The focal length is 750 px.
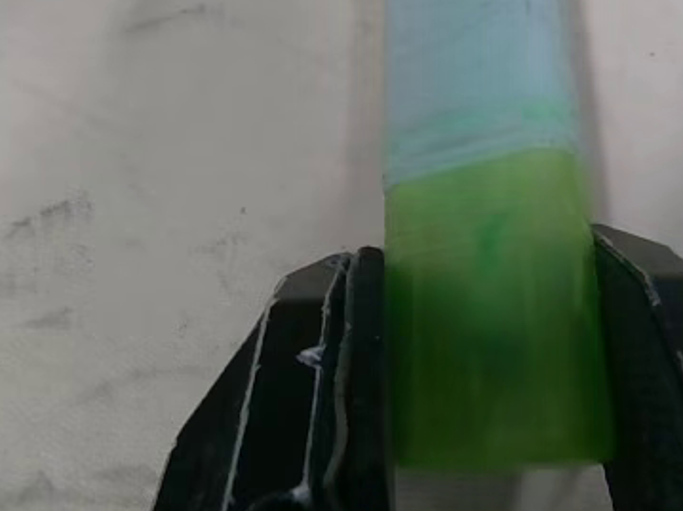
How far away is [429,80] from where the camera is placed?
99 mm

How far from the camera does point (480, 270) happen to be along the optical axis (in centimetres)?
8.6

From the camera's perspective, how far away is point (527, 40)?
9.5 centimetres

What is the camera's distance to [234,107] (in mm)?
123

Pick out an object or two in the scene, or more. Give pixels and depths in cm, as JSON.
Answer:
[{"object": "pale green highlighter", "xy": [480, 109], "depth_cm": 9.3}]

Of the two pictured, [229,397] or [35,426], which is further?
[35,426]

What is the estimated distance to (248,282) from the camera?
0.113 m

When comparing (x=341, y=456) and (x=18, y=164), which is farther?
(x=18, y=164)

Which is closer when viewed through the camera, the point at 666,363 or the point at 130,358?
the point at 666,363

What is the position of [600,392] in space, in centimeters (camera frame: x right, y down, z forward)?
(2.8, 1.5, 8.0)

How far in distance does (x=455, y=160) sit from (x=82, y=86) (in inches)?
2.76

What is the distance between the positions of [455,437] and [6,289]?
0.072 m

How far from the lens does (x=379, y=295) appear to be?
0.083 m

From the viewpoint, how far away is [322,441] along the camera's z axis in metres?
0.065

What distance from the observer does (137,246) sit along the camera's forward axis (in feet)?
0.383

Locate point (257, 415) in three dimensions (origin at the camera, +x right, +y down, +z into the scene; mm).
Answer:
(-7, 14, 68)

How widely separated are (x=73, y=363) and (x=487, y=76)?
70mm
